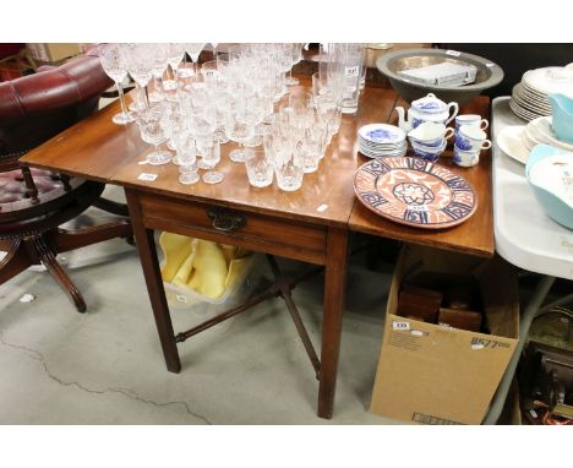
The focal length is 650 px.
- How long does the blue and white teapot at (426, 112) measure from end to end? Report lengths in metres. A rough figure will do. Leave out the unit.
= 0.16
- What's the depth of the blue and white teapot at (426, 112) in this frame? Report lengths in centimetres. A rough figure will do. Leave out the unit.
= 165
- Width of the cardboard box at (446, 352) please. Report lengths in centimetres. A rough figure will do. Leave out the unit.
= 35
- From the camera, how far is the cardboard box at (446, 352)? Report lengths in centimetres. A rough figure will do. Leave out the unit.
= 168
